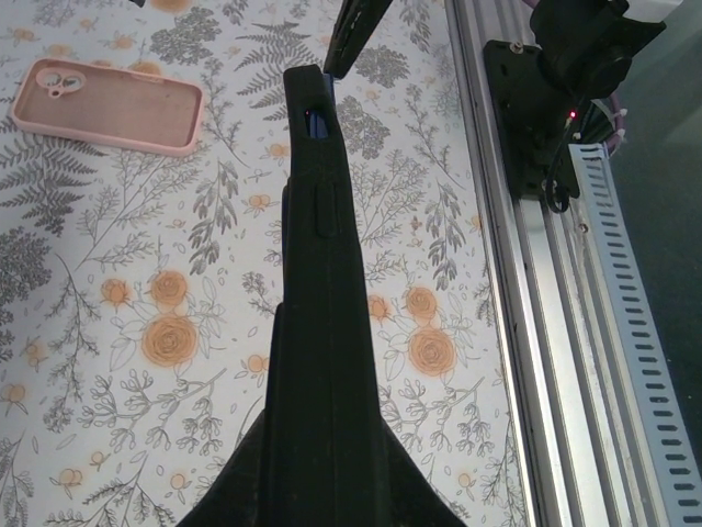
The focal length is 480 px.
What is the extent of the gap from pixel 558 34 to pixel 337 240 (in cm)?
40.7

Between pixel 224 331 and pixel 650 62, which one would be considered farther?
pixel 650 62

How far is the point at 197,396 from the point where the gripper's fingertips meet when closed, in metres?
0.262

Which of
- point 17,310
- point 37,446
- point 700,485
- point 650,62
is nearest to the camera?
point 37,446

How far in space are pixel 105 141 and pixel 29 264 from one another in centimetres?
12.0

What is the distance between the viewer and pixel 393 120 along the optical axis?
1.562ft

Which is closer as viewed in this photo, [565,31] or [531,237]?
[565,31]

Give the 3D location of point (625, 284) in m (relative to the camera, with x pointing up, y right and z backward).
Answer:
(-0.020, 0.252, -0.458)

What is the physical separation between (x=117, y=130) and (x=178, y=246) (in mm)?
123

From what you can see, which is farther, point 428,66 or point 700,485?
point 428,66

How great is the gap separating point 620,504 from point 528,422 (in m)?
0.086

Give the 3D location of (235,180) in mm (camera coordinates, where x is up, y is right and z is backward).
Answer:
(72, -101, -405)

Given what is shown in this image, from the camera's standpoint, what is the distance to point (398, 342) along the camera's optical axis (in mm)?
384

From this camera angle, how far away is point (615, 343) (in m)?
0.430

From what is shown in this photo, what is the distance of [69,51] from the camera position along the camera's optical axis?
415mm

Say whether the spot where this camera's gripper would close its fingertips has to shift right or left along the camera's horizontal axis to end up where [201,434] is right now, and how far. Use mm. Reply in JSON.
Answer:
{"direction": "left", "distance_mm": 97}

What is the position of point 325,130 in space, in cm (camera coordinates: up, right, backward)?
(3.2, -0.6, -11.4)

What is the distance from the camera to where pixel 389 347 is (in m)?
0.381

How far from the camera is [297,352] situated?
0.067 m

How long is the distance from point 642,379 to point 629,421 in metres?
0.041

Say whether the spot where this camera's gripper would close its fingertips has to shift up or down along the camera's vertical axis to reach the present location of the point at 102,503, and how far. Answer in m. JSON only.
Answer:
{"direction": "down", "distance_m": 0.119}

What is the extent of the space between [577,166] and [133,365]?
0.460m

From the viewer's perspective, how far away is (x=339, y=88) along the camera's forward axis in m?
0.475

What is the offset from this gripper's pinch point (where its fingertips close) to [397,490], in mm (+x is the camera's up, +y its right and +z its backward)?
(5, 12, 34)

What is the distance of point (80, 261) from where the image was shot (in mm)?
344

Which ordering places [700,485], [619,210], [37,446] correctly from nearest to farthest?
[37,446]
[700,485]
[619,210]

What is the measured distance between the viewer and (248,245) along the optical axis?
0.384 meters
